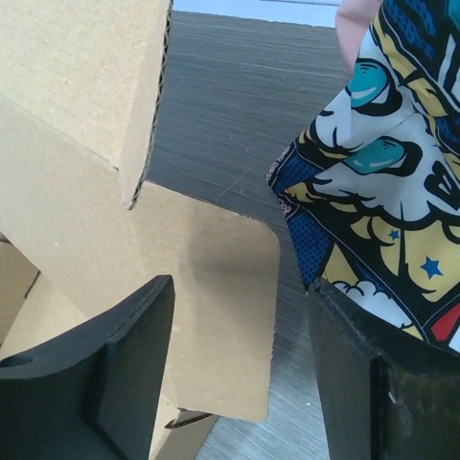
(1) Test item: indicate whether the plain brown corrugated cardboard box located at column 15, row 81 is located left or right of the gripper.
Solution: I'd say left.
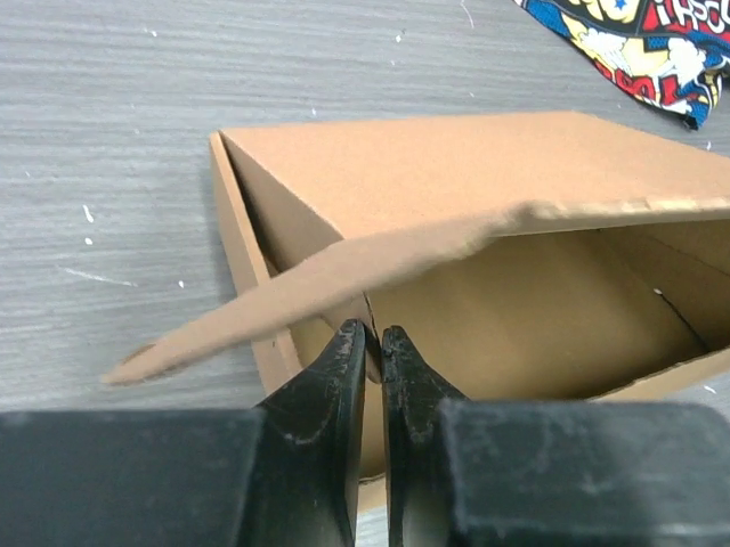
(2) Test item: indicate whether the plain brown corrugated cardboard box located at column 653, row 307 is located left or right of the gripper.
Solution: I'd say right.
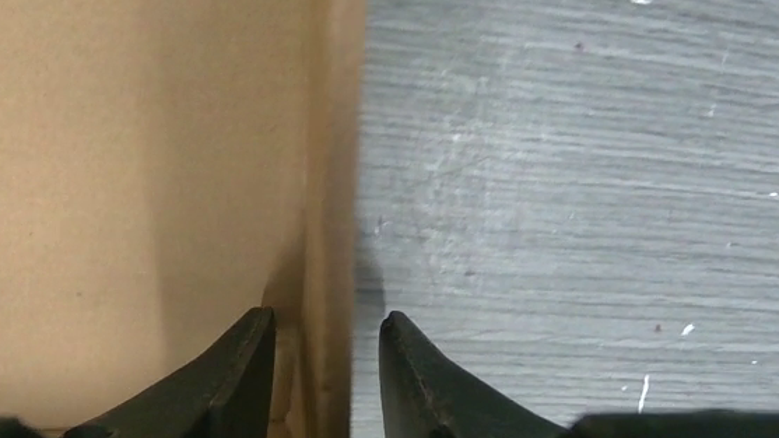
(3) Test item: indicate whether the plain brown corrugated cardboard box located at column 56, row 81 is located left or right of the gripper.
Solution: I'd say left.
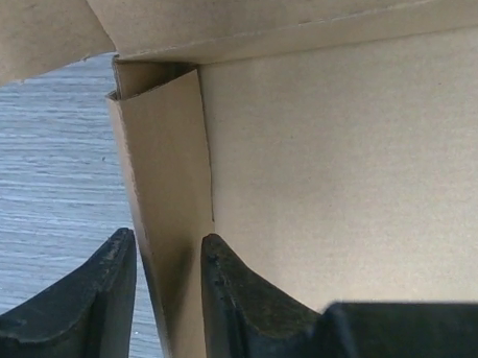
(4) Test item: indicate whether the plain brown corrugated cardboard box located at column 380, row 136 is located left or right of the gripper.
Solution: I'd say right.
